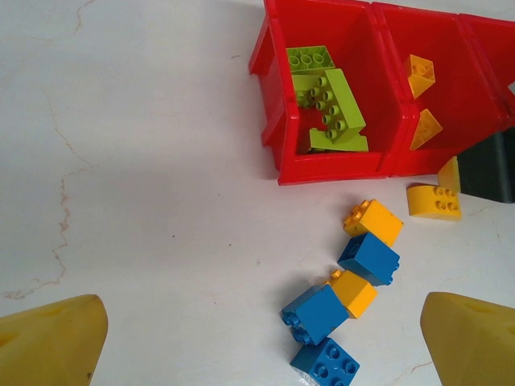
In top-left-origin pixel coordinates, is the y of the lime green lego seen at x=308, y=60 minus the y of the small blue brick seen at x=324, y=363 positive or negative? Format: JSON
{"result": "negative"}
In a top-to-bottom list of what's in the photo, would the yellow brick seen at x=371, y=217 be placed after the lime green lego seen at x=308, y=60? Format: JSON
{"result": "yes"}
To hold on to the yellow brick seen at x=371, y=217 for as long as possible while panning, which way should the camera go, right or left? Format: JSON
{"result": "right"}
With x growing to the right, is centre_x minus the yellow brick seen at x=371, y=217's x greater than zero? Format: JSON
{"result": "no"}
